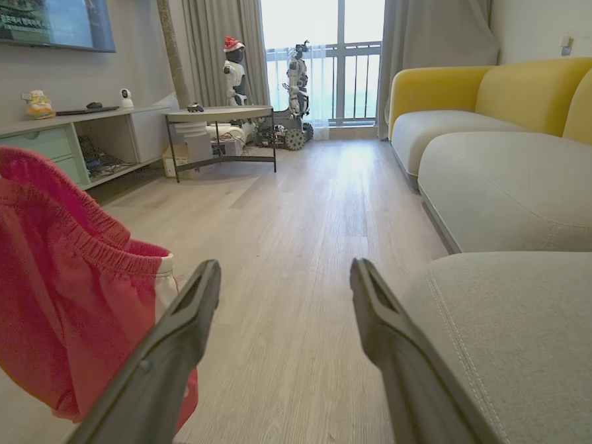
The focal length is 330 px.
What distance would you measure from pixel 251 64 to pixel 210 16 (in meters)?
0.63

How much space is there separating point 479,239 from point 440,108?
2.09 metres

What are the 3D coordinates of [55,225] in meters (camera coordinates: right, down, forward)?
(-0.173, 0.003, 0.228)

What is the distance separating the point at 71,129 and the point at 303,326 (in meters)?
1.54

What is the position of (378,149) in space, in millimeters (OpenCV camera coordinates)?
(739, -651, 2993)

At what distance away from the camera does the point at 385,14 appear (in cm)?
323.1

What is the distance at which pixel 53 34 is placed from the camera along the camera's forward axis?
73.31 inches

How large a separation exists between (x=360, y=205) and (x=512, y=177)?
0.90m

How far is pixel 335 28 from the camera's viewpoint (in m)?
3.51

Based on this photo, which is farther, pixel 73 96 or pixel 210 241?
pixel 73 96

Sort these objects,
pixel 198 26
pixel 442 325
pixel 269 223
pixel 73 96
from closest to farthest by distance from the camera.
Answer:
pixel 442 325, pixel 269 223, pixel 73 96, pixel 198 26

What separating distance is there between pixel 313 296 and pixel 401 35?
10.446ft

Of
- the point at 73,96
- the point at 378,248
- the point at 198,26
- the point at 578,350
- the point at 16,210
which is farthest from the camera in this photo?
the point at 198,26

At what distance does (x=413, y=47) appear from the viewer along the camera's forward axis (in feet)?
10.47

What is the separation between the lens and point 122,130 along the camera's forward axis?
80.71 inches

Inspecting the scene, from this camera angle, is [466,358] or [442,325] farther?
[442,325]

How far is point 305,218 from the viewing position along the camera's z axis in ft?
5.25

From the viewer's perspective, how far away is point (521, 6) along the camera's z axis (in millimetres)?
2480

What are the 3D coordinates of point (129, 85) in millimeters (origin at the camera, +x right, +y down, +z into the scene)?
(-1359, -1112, 2588)

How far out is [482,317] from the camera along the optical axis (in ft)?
1.25

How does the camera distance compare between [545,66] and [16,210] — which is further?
[545,66]

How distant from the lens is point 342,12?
11.309 feet

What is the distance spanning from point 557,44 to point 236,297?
2466 millimetres
